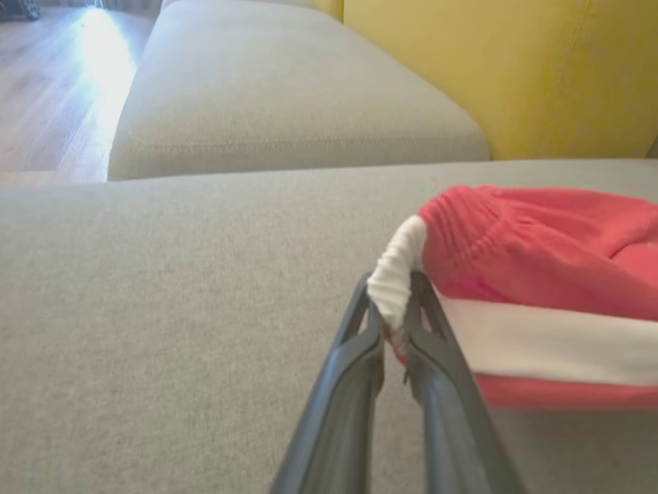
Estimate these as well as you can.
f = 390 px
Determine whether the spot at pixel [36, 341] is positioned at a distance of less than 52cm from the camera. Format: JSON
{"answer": true}
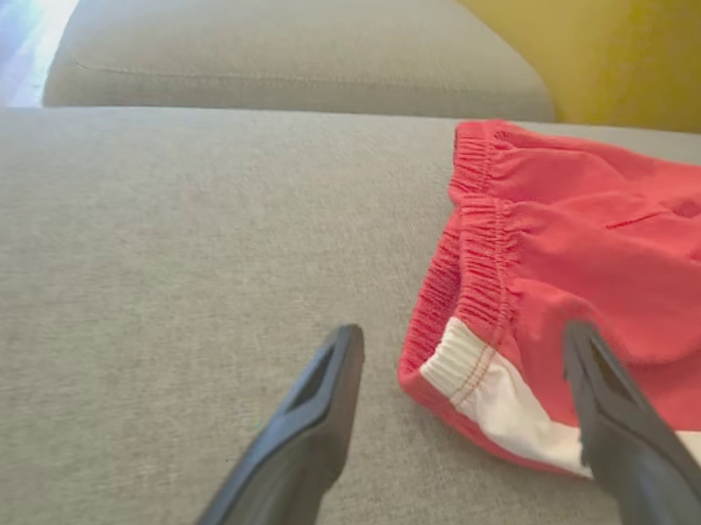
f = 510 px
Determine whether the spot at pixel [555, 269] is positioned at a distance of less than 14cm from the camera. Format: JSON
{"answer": false}
